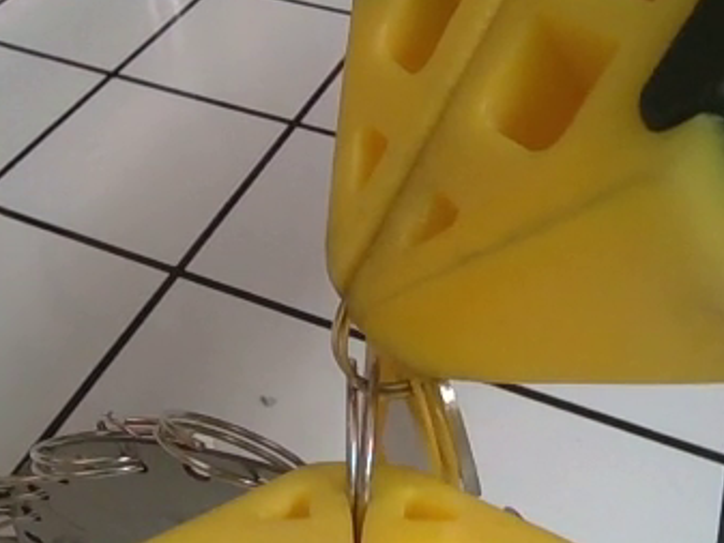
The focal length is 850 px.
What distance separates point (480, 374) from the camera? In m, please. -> Point (480, 374) sits about 0.086 m away.
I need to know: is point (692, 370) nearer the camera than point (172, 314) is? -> Yes.
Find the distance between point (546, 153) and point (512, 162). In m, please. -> Around 0.004 m.
